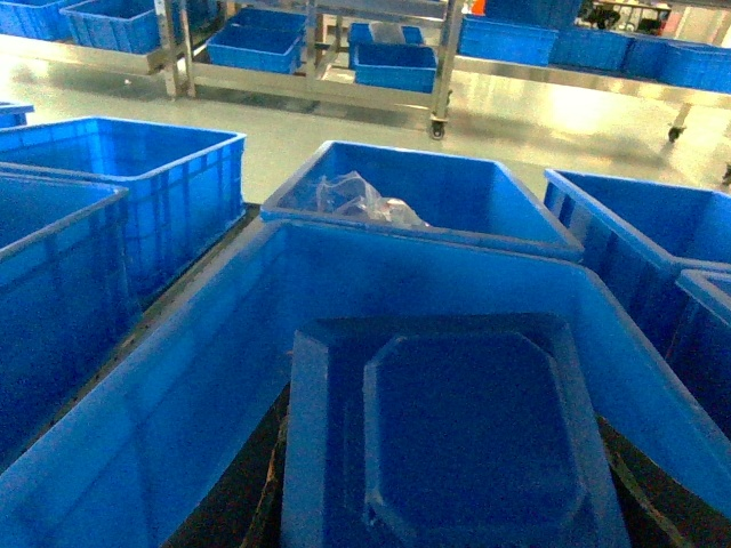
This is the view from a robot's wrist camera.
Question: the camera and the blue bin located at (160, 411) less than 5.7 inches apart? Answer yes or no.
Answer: no

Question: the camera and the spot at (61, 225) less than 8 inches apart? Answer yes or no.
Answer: no

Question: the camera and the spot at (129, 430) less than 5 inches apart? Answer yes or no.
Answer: no

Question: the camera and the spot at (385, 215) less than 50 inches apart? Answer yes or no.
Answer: yes

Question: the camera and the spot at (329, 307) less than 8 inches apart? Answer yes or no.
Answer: no

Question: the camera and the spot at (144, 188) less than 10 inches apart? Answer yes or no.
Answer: no

